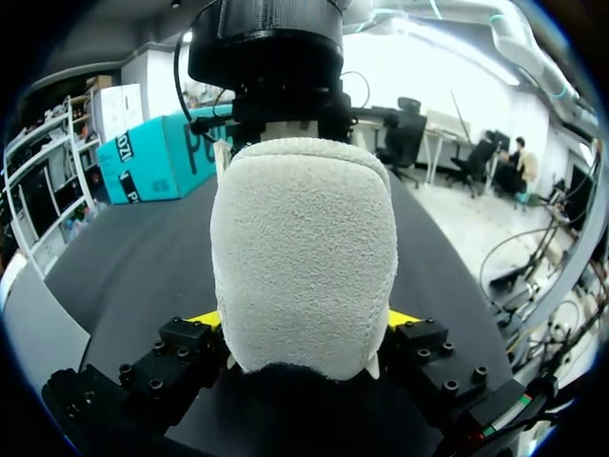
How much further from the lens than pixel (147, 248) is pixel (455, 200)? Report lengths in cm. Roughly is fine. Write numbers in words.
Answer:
one hundred eighty-five centimetres
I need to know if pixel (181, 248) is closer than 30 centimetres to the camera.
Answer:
yes
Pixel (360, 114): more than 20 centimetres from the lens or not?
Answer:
no
